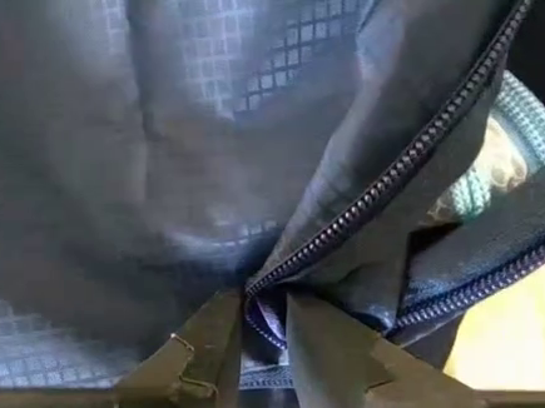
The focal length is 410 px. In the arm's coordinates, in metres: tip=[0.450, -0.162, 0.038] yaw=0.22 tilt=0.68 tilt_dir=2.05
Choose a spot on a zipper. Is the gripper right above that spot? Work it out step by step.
Zipper: pixel (254, 319)
Spot straight below the gripper: (264, 299)
Offset right in the picture ≈ -0.001 m
Offset up in the picture ≈ -0.006 m
Picture right, in the arm's axes = (cos(yaw), sin(yaw)) = (cos(0.22), sin(0.22)) = (0.976, 0.218)
Picture up, in the arm's axes = (-sin(yaw), cos(yaw)) = (-0.218, 0.976)
Move = offset right × picture right + offset up × picture up = -0.001 × (0.976, 0.218) + (-0.006) × (-0.218, 0.976) = (0.000, -0.006) m
Target = tip + move = (0.450, -0.162) + (0.000, -0.006) = (0.450, -0.168) m
Distance to move = √(0.000² + (-0.006)²) = 0.006 m
Lined up (within 0.02 m)? 0.006 < 0.02, so yes
